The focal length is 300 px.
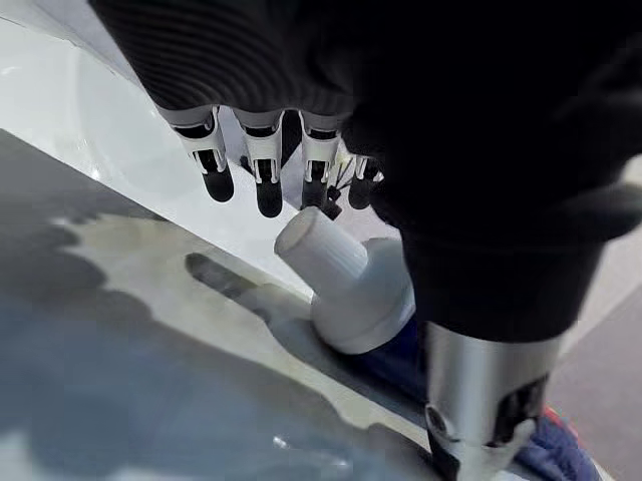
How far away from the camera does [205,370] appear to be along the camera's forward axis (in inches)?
3.99

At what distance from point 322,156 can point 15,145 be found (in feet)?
0.42

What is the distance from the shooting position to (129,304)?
10.2cm

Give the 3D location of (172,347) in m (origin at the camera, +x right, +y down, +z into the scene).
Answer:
(-0.054, 0.033, 0.104)

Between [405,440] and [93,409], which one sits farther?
[405,440]

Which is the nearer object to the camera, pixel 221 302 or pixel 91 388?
pixel 91 388

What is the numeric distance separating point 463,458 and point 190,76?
11.9 centimetres

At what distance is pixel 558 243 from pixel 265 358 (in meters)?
0.06

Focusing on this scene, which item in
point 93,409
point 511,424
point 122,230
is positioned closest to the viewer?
point 93,409

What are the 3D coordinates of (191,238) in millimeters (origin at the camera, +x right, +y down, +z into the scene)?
(-48, -4, 106)

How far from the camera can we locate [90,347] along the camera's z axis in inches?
2.78

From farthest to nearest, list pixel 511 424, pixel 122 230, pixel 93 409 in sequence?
1. pixel 122 230
2. pixel 511 424
3. pixel 93 409

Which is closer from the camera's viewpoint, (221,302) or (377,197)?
(377,197)

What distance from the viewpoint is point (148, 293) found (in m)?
0.10

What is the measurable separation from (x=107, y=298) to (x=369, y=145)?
0.10m

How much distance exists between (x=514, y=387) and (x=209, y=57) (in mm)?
99

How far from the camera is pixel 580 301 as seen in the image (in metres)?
0.06

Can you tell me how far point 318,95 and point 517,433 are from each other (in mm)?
94

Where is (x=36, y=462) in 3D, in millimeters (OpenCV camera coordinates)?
(-31, 23, 31)

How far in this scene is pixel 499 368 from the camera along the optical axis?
0.06m

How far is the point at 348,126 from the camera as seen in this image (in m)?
0.06

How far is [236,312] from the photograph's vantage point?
0.286ft

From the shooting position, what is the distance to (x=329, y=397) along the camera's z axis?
7.1 centimetres
